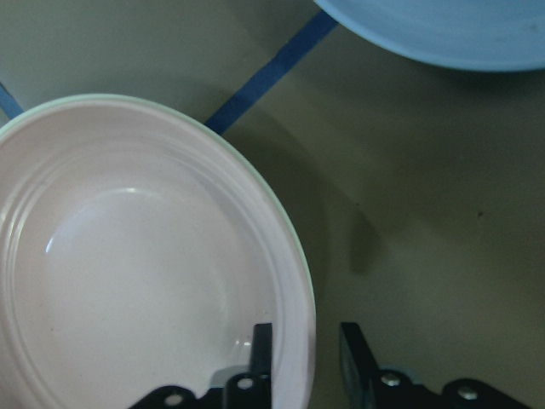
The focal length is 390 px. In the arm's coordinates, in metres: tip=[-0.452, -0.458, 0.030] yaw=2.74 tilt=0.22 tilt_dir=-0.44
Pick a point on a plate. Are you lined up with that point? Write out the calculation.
Plate: at (150, 246)
Where the gripper would land: (309, 335)
Error right in the image ≈ -0.085 m
Error up in the image ≈ 0.034 m
Image right, in the arm's axes = (cos(yaw), sin(yaw)) = (cos(2.74), sin(2.74)) = (-0.920, 0.391)
Image up, in the arm's axes = (-sin(yaw), cos(yaw)) = (-0.391, -0.920)
Move = error right * image right + error up * image up = -0.085 * (-0.920, 0.391) + 0.034 * (-0.391, -0.920) = (0.065, -0.065) m
Goal = tip + move = (-0.452, -0.458) + (0.065, -0.065) = (-0.387, -0.523) m
Distance to move = sqrt(0.065^2 + (-0.065)^2) = 0.092 m
Lined up (within 0.02 m)? 0.092 >= 0.02, so no
